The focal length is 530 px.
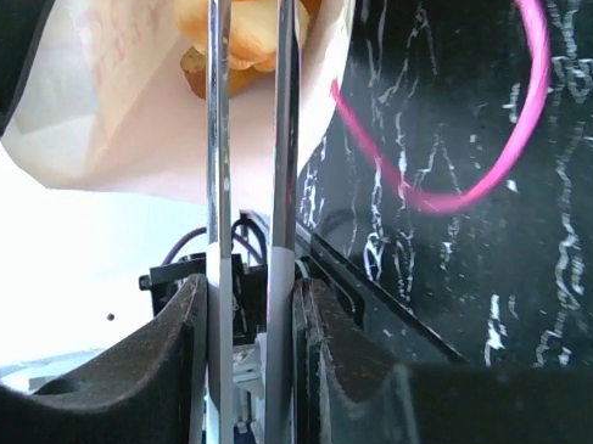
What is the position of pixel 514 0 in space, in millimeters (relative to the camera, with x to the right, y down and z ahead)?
(89, -90, 217)

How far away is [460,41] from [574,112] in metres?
0.079

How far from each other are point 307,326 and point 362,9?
296 mm

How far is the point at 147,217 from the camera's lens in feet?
2.449

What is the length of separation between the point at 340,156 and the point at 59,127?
8.37 inches

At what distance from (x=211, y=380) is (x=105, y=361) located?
0.138 feet

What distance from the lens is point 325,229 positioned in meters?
0.463

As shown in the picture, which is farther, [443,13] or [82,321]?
[82,321]

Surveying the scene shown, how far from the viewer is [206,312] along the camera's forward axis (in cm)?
12.1

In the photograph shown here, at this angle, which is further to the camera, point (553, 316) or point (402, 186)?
point (402, 186)

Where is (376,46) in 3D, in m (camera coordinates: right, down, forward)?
(0.051, -0.111, 0.335)

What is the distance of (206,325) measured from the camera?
11.9cm

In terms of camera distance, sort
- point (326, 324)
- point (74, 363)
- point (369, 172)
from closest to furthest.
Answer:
point (326, 324) < point (369, 172) < point (74, 363)

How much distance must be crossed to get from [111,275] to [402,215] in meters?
0.543

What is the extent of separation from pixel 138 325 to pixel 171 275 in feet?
0.165

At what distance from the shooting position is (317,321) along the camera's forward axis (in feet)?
0.347

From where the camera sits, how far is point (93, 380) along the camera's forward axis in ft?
0.247

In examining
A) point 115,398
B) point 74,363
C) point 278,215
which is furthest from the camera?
point 74,363

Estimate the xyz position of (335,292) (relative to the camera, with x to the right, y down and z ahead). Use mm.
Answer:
(33, 60, 445)

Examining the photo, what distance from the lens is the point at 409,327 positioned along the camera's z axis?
334 millimetres

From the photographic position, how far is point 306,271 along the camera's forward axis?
502 mm

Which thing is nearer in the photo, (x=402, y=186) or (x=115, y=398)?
(x=115, y=398)

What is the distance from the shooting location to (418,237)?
310 mm
